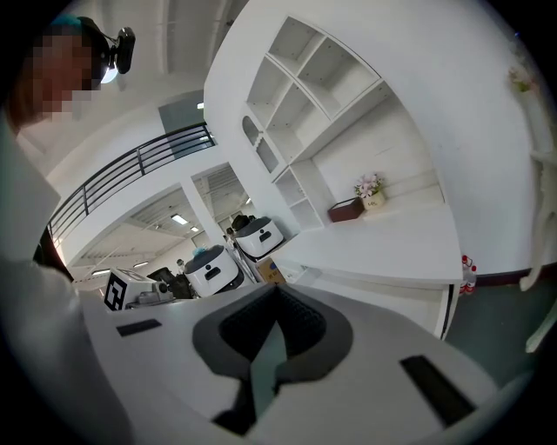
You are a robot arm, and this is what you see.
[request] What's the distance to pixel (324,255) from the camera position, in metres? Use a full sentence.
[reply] The distance between the camera and pixel (324,255) comes out to 0.57 m.
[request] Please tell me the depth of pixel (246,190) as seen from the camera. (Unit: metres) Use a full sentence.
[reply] By my estimate, pixel (246,190) is 2.36 m from the camera.
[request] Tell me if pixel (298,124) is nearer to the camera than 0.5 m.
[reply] No.
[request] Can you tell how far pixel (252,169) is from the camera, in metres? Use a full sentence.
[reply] Pixel (252,169) appears at a camera distance of 1.80 m.
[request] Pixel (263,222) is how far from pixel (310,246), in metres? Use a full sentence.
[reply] Going straight from pixel (310,246) to pixel (263,222) covers 1.00 m.
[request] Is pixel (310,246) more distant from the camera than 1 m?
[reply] No.
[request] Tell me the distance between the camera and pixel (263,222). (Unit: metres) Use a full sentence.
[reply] From the lens, pixel (263,222) is about 1.67 m away.
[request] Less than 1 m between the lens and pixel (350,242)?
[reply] Yes.
